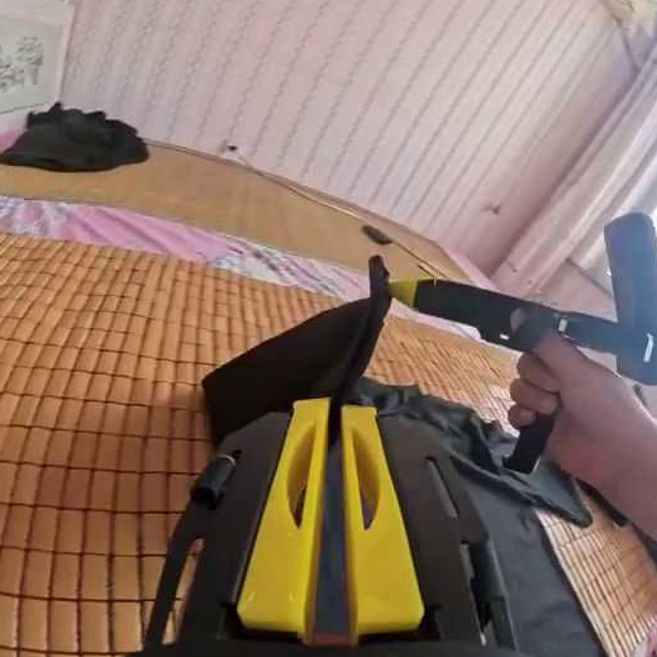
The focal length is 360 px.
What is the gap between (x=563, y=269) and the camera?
7.219 ft

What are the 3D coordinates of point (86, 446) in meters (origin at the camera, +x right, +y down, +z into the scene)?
(-0.266, 0.115, 0.324)

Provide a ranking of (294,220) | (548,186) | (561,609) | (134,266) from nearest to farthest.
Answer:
(561,609)
(134,266)
(294,220)
(548,186)

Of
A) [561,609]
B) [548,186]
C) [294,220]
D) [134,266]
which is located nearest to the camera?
[561,609]

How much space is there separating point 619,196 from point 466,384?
2.275 meters

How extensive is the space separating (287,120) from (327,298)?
1.373 meters

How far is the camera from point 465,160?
6.848ft

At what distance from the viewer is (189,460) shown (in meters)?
0.369

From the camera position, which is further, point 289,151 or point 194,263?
point 289,151

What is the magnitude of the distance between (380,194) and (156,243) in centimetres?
164.3

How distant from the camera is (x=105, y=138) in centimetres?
115.3

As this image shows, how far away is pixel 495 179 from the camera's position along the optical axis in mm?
2197

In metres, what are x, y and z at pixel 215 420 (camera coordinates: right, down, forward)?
(-0.133, 0.104, 0.397)

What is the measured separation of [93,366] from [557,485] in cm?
90.4

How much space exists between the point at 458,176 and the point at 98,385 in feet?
7.650

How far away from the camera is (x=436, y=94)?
1827 millimetres

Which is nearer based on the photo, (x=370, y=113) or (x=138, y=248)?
(x=138, y=248)

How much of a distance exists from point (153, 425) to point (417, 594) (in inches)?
15.96

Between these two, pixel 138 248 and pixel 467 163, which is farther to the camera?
pixel 467 163

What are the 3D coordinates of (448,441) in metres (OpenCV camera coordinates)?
(0.220, 0.200, 0.604)

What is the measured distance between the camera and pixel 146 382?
43.2 cm

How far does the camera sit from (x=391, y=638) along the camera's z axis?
0.161 feet

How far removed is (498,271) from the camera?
8.058ft
